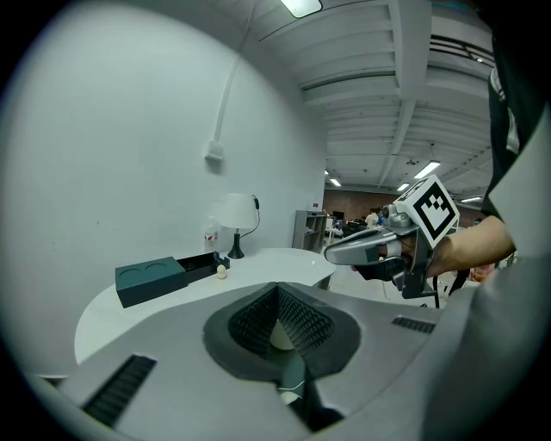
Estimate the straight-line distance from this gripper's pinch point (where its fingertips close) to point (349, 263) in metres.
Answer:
0.101

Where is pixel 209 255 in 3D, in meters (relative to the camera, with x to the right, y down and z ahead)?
(-0.338, 0.180, 0.620)

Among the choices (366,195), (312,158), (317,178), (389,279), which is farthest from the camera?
(366,195)

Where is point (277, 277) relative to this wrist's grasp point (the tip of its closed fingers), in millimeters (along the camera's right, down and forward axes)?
(4, 207, 453)

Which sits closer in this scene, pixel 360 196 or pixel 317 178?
pixel 317 178

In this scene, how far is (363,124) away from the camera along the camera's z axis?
1.659 m

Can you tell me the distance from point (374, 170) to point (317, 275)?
468.4 centimetres

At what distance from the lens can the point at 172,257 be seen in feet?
1.485

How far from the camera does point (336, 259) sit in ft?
0.542

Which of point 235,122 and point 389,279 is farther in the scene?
point 235,122

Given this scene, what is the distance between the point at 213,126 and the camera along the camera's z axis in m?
0.574

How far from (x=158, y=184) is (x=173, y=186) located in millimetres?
67

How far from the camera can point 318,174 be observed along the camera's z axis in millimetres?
1835

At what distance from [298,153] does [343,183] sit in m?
4.512

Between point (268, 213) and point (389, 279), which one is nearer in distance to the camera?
point (389, 279)

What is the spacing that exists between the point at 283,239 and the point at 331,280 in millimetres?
1525

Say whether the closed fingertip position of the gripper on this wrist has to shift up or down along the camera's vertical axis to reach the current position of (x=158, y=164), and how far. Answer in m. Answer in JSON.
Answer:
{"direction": "up", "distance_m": 0.294}

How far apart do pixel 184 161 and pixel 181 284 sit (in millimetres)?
535

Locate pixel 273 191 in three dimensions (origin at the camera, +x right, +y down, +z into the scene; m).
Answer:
(-0.013, -0.244, 1.074)

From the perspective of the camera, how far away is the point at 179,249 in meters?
0.557

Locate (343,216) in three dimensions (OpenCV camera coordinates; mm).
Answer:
(2849, -167, 4999)

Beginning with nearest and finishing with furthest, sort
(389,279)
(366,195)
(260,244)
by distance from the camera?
(389,279) → (260,244) → (366,195)

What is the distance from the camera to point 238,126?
69.5cm

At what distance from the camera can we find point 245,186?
32.92 inches

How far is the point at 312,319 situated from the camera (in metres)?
0.067

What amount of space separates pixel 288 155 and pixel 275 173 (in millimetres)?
289

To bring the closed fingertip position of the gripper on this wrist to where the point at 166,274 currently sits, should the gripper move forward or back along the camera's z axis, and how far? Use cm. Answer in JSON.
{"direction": "forward", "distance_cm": 23.3}
